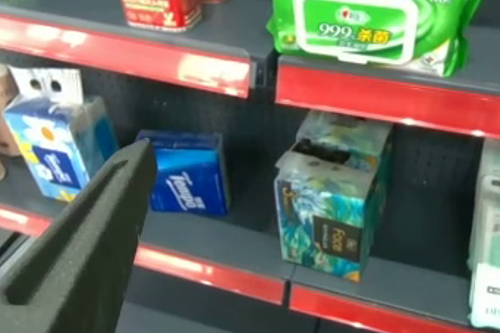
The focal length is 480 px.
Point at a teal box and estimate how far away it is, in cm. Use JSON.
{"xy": [62, 131], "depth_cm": 72.6}
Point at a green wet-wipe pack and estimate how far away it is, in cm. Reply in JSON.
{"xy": [374, 5], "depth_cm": 42.1}
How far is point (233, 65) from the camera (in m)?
0.49
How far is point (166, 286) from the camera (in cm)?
112.0
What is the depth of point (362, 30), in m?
0.44
